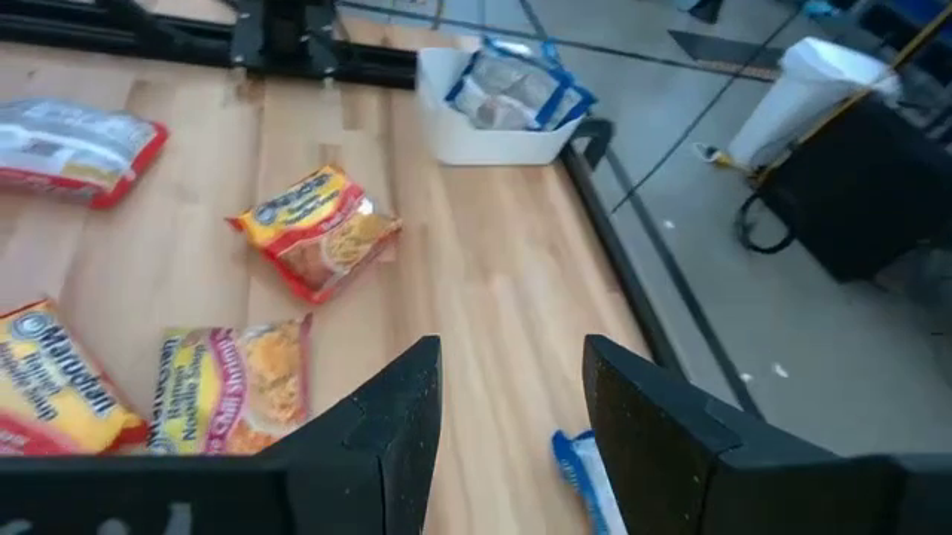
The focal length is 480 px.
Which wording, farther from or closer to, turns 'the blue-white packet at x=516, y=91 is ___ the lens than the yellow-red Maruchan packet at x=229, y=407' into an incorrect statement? closer to
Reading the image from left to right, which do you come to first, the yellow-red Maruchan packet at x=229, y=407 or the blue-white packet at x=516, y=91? the yellow-red Maruchan packet
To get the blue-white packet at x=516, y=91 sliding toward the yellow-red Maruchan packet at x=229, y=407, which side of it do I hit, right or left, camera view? right
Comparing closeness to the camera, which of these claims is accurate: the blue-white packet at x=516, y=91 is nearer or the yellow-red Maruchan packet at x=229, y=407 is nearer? the yellow-red Maruchan packet is nearer
